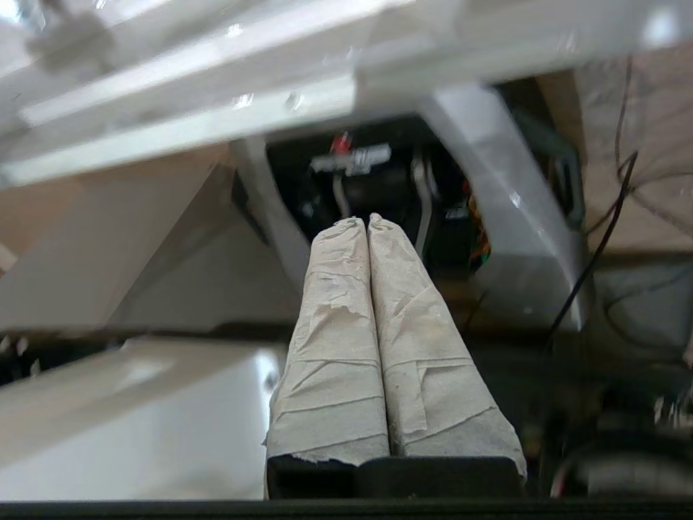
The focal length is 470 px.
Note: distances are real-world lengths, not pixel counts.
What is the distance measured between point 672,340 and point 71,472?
1161 millimetres

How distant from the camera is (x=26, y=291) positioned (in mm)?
1153

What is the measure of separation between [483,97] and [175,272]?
0.76 m

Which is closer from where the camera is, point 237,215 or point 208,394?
point 208,394

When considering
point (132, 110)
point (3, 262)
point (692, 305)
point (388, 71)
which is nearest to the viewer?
point (388, 71)

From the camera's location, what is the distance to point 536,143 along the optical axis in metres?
0.60

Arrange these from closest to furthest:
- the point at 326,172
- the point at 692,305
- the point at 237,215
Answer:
the point at 326,172, the point at 692,305, the point at 237,215

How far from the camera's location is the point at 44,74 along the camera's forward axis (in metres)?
0.51

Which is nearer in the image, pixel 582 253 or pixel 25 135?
pixel 25 135

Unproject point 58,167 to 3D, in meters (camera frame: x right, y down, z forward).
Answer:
(-0.200, -0.064, 0.316)

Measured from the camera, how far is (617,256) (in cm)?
94.0

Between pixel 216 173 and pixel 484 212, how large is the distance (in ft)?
2.53

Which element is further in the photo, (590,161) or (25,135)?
(590,161)

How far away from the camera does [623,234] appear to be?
0.91 metres

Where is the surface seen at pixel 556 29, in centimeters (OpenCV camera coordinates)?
(7.1, -7.9, 16.3)

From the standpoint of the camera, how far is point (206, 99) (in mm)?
244

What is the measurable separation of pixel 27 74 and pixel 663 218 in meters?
1.01

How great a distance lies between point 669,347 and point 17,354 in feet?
4.01

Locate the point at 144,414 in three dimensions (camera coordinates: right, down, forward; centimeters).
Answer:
(-12.6, 9.6, 28.5)

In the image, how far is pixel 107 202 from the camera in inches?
52.19

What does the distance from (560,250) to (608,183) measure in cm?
25.7

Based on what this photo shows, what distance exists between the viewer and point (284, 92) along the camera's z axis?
0.21 m

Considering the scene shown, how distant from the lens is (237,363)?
0.36 metres
